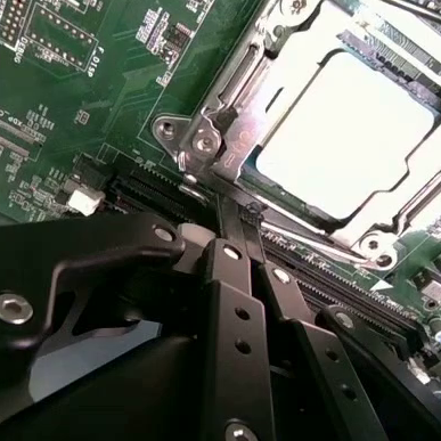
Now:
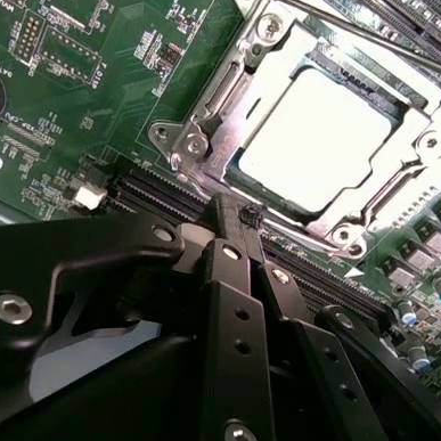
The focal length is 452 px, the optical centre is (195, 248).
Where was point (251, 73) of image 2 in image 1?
[272, 58]
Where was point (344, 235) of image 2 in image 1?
[373, 244]
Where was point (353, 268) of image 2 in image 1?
[381, 280]
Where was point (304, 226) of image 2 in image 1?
[329, 234]
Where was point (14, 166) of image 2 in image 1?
[0, 167]
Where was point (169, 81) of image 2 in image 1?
[176, 68]
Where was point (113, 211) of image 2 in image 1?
[112, 215]
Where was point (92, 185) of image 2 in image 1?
[88, 187]
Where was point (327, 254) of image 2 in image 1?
[353, 266]
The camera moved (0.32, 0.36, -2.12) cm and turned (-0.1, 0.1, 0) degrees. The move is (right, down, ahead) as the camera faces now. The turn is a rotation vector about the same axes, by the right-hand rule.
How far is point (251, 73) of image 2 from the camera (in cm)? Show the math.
Same point in image 1: (272, 58)
Lens distortion: small
Corrected for the turn = (272, 58) rotated by (0.1, -0.1, 0) degrees = (271, 57)
Parallax in x = 271 − 251 = 20 px
Pixels from centre = 271 − 195 = 76 px
Depth = (focal length × move right − pixels from centre × move ahead) ÷ parallax = (452 × 0.32 − 76 × (-2.12)) ÷ 20 = (144.64 − (-161.12)) ÷ 20 = 305.76 ÷ 20 = 15.3 cm
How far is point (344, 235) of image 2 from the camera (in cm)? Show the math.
Same point in image 1: (373, 244)
Lens distortion: small
Corrected for the turn = (373, 244) rotated by (0.1, -0.1, 0) degrees = (372, 243)
Parallax in x = 372 − 344 = 28 px
Pixels from centre = 372 − 195 = 177 px
Depth = (focal length × move right − pixels from centre × move ahead) ÷ parallax = (452 × 0.32 − 177 × (-2.12)) ÷ 28 = (144.64 − (-375.24)) ÷ 28 = 519.88 ÷ 28 = 18.6 cm
